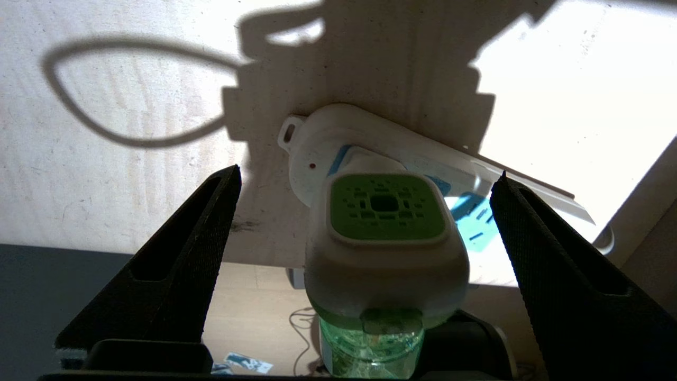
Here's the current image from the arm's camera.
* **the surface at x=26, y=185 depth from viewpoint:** 8 inches
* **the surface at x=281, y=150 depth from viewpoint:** 8 inches
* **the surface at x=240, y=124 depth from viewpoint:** 7 inches
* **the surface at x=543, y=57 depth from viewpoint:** 7 inches
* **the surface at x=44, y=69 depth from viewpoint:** 7 inches
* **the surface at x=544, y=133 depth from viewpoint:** 7 inches
